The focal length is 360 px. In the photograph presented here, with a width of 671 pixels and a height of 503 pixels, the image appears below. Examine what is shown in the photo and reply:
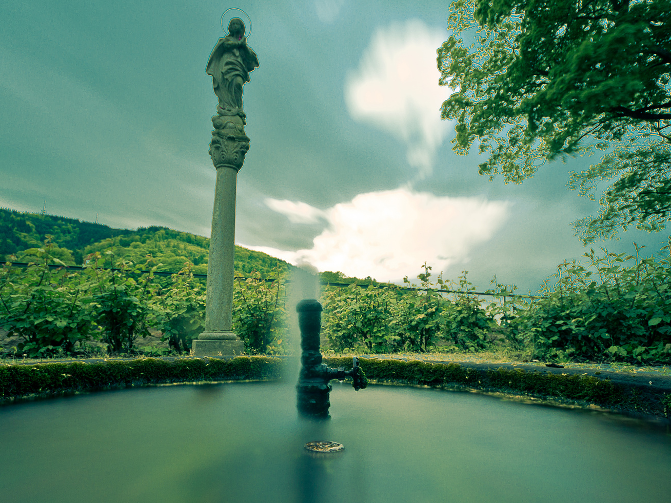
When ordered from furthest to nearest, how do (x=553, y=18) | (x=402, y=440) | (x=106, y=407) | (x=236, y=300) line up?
(x=236, y=300)
(x=553, y=18)
(x=106, y=407)
(x=402, y=440)

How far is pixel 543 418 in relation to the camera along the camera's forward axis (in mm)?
4486

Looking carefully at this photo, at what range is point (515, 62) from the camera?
7.71 meters

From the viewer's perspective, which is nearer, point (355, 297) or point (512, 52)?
point (512, 52)

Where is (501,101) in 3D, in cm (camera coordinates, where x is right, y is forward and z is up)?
(382, 855, 345)

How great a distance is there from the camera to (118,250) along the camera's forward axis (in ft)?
85.5

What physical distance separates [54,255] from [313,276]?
7626 mm

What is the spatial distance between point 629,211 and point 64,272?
15.0 metres

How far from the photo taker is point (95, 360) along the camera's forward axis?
6366 mm

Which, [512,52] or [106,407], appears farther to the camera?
[512,52]

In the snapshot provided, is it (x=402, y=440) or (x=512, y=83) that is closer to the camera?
(x=402, y=440)

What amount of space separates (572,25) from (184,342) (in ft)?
37.7

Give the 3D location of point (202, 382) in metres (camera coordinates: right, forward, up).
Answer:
(-2.55, 6.83, -2.51)

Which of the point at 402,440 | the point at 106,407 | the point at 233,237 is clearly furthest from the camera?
the point at 233,237

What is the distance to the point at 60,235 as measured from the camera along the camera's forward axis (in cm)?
3589

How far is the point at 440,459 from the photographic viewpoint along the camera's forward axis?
296 cm

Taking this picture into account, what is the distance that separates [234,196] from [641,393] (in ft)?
27.8

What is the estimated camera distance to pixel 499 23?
28.0 feet

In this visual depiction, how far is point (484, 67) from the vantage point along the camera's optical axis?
9.36m

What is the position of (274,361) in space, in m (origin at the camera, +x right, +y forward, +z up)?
(-1.31, 7.68, -2.35)

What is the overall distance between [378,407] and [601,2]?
8935 mm

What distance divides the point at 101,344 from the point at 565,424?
398 inches

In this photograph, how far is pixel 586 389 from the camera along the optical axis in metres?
5.22
